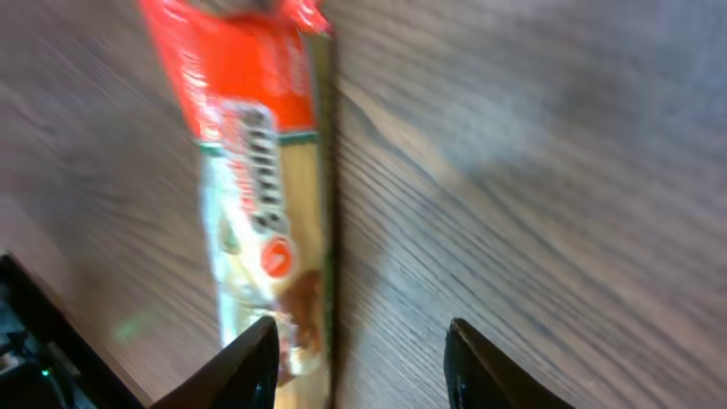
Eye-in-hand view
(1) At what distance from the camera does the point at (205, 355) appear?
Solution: ~28.2 centimeters.
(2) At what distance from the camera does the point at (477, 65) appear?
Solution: ~14.6 centimeters.
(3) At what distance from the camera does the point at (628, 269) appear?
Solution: ~14.1 centimeters.
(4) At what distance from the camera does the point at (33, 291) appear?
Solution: ~38.6 centimeters.
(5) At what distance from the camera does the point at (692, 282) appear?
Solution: ~13.3 centimeters.
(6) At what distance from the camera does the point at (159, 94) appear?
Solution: ~23.0 centimeters.
